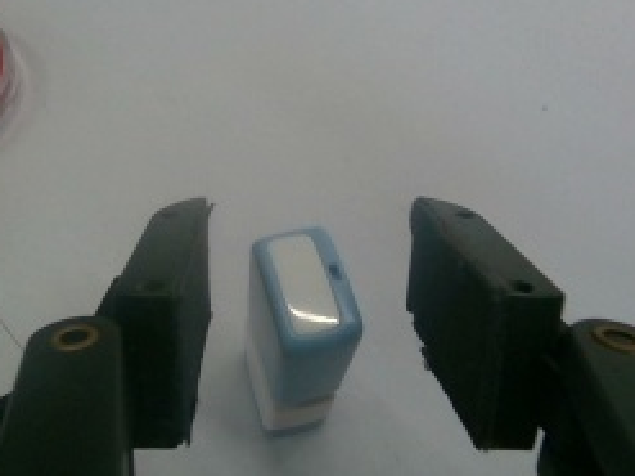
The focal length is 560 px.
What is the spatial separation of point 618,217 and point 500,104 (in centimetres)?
5.4

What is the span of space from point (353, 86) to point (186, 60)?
0.063 metres

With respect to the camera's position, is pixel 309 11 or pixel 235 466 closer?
pixel 235 466

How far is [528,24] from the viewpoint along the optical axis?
0.229 m

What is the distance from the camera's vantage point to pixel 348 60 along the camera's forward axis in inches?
8.28

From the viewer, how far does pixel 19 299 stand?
151mm

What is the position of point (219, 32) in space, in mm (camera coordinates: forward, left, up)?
(214, 39, 81)

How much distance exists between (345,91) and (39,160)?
10.9 cm

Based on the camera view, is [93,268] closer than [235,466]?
No

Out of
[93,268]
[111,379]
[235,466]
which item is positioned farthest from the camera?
[93,268]

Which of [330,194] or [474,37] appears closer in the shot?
[330,194]

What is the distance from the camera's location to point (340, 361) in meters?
0.100

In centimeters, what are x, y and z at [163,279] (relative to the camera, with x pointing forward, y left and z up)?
(7.4, 2.1, -0.6)

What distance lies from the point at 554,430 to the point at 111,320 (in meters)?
0.057

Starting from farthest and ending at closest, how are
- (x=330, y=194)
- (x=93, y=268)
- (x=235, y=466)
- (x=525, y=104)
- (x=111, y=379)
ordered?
(x=525, y=104), (x=330, y=194), (x=93, y=268), (x=235, y=466), (x=111, y=379)

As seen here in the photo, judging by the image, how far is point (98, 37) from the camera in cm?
20.7

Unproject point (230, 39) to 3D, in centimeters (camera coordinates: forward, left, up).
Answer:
(21.2, 3.4, 7.7)

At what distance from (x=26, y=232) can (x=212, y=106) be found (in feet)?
0.246

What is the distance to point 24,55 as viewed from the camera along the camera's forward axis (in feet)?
0.653

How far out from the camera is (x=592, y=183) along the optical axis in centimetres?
18.9

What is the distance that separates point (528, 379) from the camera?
0.076 m

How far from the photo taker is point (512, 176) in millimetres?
188

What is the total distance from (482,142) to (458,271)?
12.2 cm
